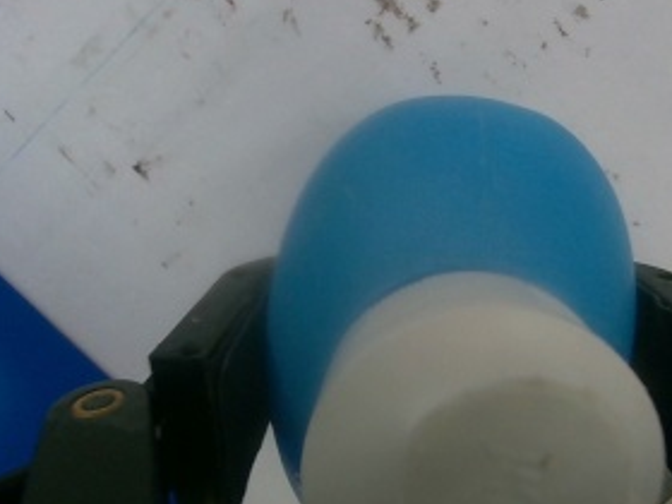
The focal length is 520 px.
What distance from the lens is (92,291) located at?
250 millimetres

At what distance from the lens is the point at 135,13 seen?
22.1 cm

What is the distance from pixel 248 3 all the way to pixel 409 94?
0.074m

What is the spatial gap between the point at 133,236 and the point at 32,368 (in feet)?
0.220

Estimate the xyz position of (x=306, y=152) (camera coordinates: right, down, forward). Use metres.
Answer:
(-0.012, -0.042, 0.226)

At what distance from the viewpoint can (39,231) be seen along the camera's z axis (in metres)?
0.246

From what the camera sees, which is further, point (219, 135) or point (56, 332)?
point (56, 332)

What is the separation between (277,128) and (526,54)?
0.355 feet

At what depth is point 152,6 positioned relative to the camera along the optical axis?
21.9 centimetres

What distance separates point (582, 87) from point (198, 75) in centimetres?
16.0

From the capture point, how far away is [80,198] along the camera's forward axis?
0.790ft

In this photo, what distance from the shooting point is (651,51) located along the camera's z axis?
202 millimetres

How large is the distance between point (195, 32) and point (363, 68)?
0.070 metres

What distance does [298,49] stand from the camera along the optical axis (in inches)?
8.53

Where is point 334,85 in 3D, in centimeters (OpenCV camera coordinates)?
(0.0, -6.9, 21.8)

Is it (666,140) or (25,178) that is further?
(25,178)

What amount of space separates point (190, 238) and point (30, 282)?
0.078 meters

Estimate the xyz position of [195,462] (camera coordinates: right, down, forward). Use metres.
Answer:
(-0.020, 0.030, 0.077)

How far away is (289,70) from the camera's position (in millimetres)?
219

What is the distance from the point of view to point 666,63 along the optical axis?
0.663ft

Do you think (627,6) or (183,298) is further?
(183,298)
